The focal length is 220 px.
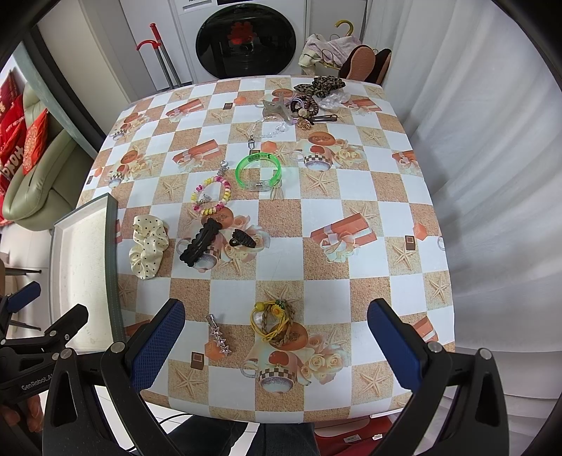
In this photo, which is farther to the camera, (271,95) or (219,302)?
(271,95)

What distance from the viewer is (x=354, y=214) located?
0.33 meters

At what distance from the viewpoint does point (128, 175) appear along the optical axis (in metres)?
0.37

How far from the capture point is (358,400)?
0.735ft

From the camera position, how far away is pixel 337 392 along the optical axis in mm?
232

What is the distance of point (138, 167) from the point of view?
376 millimetres

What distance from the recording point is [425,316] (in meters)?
0.26

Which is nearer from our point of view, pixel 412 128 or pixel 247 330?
pixel 247 330

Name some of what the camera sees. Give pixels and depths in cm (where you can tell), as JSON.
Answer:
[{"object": "leopard-print bow", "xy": [320, 86], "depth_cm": 39.9}, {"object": "silver star clip", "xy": [219, 333], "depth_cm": 26.5}, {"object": "washing machine", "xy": [242, 39]}, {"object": "yellow hair tie", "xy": [272, 321]}]

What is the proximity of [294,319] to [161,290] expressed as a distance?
0.20m

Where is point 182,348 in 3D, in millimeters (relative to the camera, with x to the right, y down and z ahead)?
(-134, 158, 263)

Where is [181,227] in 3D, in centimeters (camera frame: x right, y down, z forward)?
(-15.1, -1.9, 32.6)

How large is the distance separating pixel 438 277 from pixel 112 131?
2.757 ft

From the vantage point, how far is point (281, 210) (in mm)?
330

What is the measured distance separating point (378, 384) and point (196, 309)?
284mm

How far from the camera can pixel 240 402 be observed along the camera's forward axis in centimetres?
23.2

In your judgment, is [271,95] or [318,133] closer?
[318,133]

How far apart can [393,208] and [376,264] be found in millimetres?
107
